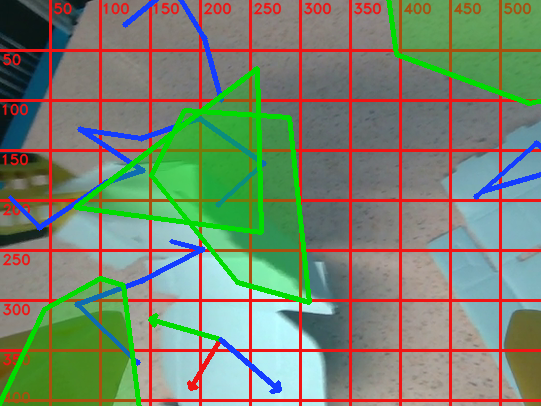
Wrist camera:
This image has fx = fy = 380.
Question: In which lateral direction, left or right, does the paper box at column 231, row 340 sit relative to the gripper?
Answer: Left, judging by the image.

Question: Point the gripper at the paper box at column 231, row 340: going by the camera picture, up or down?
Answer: That's a move down.

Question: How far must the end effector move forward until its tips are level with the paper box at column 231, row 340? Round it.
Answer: Close to 6 inches.

